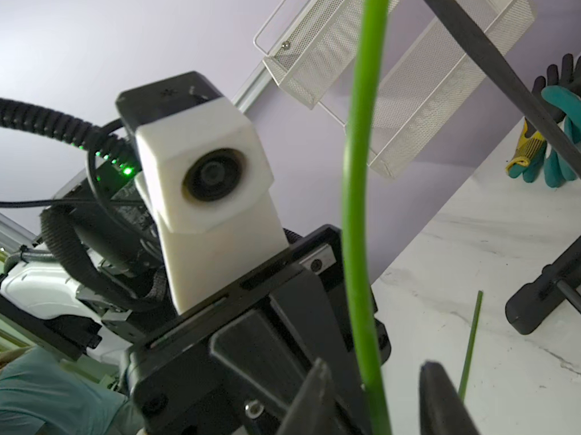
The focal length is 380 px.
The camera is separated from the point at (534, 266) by 16.6 inches.
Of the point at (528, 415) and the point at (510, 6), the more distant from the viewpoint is the point at (510, 6).
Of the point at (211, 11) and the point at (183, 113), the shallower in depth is the point at (183, 113).
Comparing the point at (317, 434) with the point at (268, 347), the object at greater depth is the point at (268, 347).
